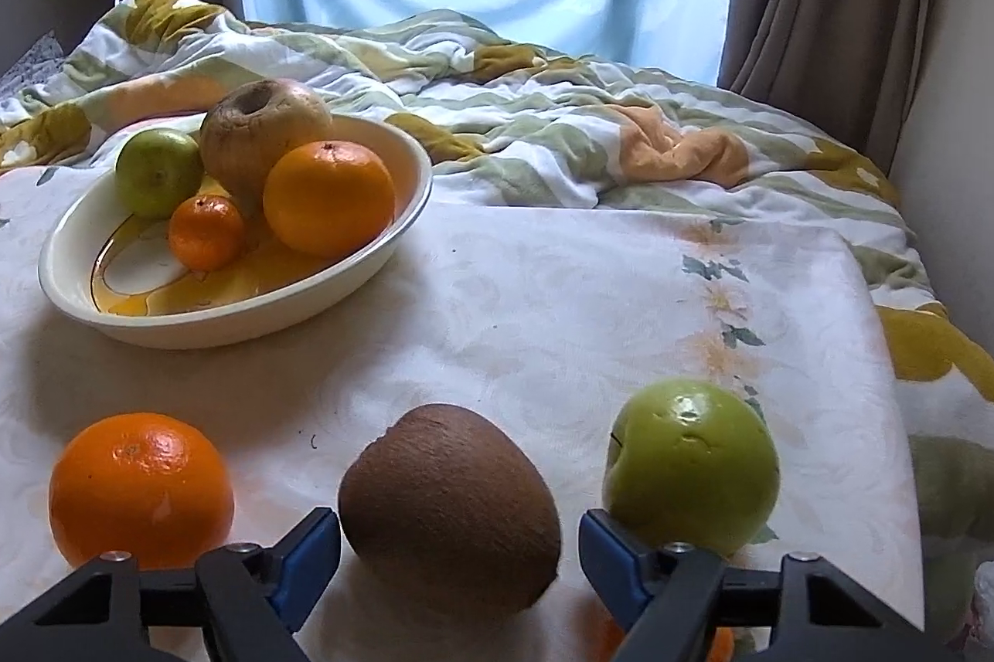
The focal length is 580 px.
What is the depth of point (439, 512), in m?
0.114
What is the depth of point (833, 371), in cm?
21.1
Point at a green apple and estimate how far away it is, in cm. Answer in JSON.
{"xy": [693, 465], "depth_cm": 14.2}
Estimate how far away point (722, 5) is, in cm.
105.1
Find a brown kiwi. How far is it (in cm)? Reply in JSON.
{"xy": [452, 507], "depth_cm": 11.4}
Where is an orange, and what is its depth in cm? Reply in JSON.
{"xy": [141, 488], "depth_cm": 13.5}
